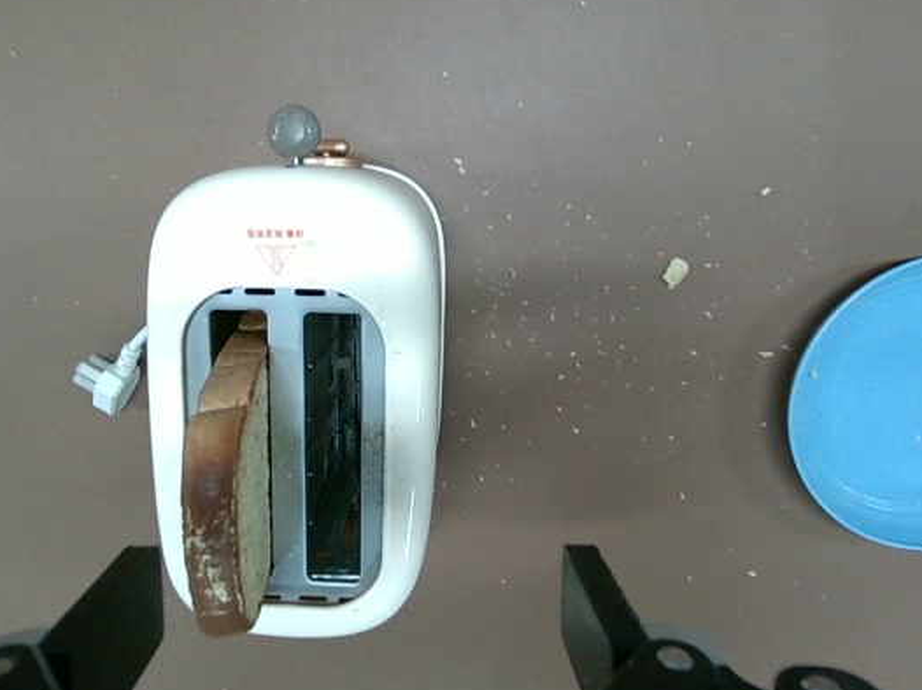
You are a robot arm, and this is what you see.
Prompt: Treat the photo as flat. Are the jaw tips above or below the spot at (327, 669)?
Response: above

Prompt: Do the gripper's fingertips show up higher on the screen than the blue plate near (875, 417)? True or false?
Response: false

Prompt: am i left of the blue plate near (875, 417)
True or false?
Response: true

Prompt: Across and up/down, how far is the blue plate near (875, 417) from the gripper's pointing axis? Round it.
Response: 32 cm to the right, then 4 cm down

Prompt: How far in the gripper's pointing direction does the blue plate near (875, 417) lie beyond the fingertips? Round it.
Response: 28 cm

